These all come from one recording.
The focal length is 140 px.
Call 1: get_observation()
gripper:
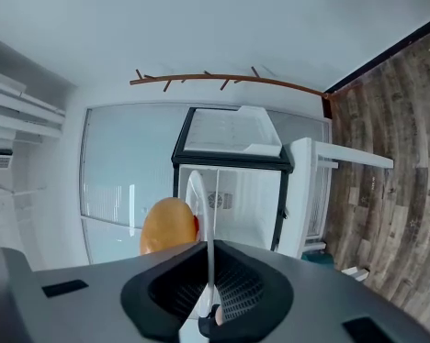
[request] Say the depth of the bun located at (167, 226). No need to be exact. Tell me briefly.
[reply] 12 cm.
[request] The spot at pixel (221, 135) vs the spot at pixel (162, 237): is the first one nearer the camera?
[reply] No
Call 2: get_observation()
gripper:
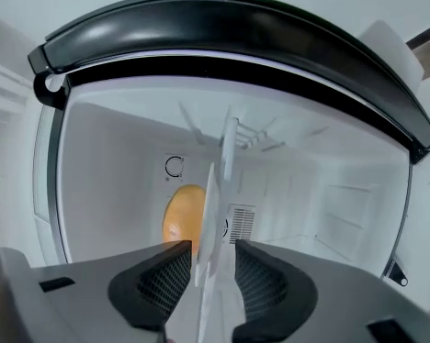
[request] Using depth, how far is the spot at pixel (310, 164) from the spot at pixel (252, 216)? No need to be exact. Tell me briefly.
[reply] Roughly 18 cm.
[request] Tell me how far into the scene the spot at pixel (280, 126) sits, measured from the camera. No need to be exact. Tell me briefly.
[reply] Around 13 cm.
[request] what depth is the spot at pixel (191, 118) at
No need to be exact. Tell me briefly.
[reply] Approximately 14 cm.
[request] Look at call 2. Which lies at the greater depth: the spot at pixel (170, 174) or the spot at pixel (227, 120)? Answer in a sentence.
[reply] The more distant is the spot at pixel (170, 174).
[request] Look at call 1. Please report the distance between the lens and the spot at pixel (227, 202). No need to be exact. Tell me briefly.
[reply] 75 cm or so.
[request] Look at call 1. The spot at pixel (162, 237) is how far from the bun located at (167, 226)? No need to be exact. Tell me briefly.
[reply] roughly 1 cm
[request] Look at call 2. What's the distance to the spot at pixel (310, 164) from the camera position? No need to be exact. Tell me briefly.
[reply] Roughly 29 cm from the viewpoint.
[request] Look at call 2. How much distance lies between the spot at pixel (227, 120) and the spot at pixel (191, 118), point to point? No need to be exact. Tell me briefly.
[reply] Somewhere around 4 cm.
